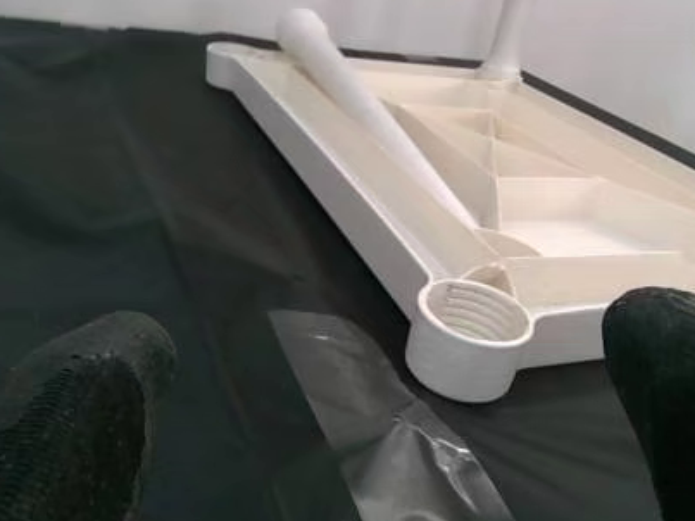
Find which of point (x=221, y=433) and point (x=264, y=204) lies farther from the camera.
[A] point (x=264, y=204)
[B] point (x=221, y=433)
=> A
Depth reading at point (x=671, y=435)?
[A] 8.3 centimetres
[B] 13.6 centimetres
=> A
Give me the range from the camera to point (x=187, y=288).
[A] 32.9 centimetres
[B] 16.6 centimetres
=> A
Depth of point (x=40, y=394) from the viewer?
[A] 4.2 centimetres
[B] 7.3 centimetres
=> B
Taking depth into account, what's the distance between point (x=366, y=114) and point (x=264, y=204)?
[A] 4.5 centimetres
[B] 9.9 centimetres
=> B
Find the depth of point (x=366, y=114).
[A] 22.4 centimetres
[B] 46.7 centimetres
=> B
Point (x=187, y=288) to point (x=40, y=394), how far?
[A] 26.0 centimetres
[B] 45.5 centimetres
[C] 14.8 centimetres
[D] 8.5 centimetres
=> A
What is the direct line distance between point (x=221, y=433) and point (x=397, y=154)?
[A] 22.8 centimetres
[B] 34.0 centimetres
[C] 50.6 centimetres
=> A
